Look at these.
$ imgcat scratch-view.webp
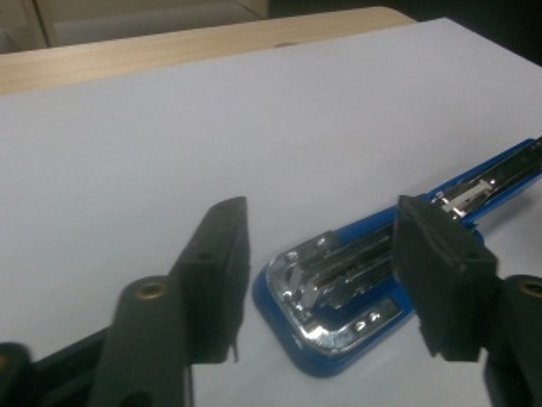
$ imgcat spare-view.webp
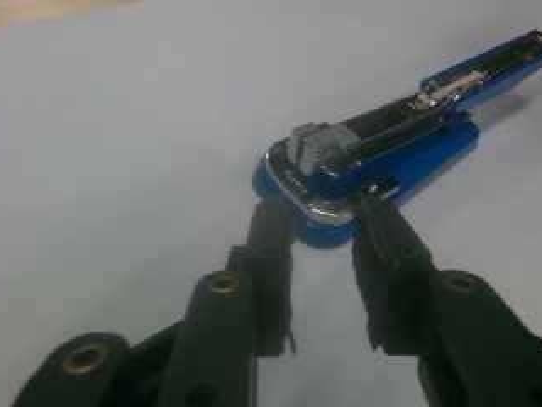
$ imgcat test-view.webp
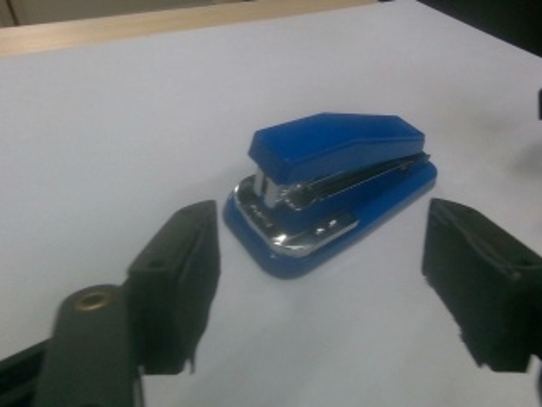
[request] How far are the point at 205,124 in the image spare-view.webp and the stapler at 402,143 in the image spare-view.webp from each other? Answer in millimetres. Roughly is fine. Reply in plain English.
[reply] The stapler at 402,143 in the image spare-view.webp lies at a distance from the point at 205,124 in the image spare-view.webp of about 107 millimetres.
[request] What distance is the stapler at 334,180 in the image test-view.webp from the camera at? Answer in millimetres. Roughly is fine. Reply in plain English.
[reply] The stapler at 334,180 in the image test-view.webp is at a depth of 183 millimetres.
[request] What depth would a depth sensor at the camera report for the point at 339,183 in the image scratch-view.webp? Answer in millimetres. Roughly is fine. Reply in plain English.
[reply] The distance between the lens and the point at 339,183 in the image scratch-view.webp is 241 millimetres.
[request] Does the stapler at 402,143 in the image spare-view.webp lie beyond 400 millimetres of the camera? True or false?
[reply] False.
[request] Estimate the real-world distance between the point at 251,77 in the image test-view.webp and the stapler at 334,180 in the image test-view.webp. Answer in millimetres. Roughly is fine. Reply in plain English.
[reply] A straight line from the point at 251,77 in the image test-view.webp to the stapler at 334,180 in the image test-view.webp would be 158 millimetres long.
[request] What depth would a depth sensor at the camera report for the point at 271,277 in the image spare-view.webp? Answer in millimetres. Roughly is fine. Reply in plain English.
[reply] The distance between the lens and the point at 271,277 in the image spare-view.webp is 77 millimetres.
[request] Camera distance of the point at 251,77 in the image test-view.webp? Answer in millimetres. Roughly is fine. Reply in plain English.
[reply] Relative to the camera, the point at 251,77 in the image test-view.webp sits at a depth of 303 millimetres.
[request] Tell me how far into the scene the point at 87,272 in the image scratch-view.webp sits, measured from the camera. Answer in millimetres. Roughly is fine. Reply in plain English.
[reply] Looking through the camera, the point at 87,272 in the image scratch-view.webp is about 177 millimetres away.
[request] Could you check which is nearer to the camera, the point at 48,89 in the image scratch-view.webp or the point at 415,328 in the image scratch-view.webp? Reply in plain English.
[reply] Between the point at 48,89 in the image scratch-view.webp and the point at 415,328 in the image scratch-view.webp, the lens is nearest to the point at 415,328 in the image scratch-view.webp.
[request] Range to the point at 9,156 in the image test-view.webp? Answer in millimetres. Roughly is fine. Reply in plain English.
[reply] The point at 9,156 in the image test-view.webp lies at roughly 207 millimetres from the camera.
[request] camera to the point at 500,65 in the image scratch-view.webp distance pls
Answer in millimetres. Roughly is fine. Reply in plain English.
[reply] The camera sees the point at 500,65 in the image scratch-view.webp at a depth of 413 millimetres.
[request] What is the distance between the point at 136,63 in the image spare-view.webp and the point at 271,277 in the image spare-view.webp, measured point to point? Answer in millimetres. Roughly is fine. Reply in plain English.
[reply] As the crow flies, the point at 136,63 in the image spare-view.webp to the point at 271,277 in the image spare-view.webp is 217 millimetres.
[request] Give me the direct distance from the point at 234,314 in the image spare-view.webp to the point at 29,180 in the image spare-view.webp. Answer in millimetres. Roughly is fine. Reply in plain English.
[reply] The actual distance between the point at 234,314 in the image spare-view.webp and the point at 29,180 in the image spare-view.webp is close to 155 millimetres.
